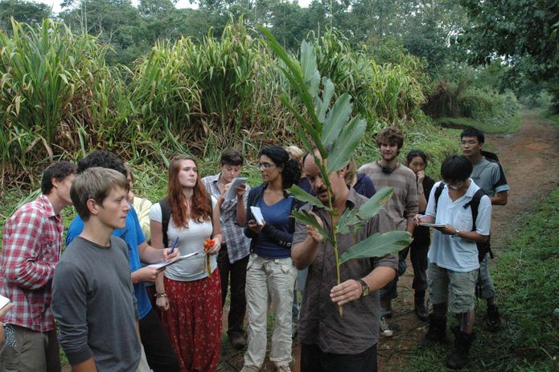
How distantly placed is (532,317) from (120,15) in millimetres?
34593

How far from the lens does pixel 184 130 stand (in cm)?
687

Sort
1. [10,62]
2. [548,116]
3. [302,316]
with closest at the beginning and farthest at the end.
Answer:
1. [302,316]
2. [10,62]
3. [548,116]

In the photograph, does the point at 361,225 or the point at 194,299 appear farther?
the point at 194,299

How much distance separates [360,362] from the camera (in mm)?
2162

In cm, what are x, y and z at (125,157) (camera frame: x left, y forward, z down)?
(207, 620, -38)

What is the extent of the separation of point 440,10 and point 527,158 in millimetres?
11287

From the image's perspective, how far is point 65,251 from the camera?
2047 mm

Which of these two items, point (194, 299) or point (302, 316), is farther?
point (194, 299)

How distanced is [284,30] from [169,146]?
76.5ft

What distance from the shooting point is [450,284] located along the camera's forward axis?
140 inches

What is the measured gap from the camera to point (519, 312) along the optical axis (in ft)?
13.9

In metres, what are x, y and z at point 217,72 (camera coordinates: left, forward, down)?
(0.89, 6.61, -1.63)

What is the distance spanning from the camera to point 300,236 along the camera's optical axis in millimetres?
2369

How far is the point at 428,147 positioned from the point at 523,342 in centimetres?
806

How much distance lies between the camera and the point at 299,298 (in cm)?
489

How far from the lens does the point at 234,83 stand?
6.75 metres

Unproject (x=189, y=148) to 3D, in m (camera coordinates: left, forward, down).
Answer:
(1.34, 6.83, -0.55)

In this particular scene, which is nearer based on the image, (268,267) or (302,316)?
(302,316)

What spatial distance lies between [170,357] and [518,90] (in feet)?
66.4

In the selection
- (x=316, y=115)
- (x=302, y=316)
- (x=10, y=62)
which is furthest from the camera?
(x=10, y=62)

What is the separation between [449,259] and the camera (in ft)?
11.6

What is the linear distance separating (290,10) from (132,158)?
2618 cm
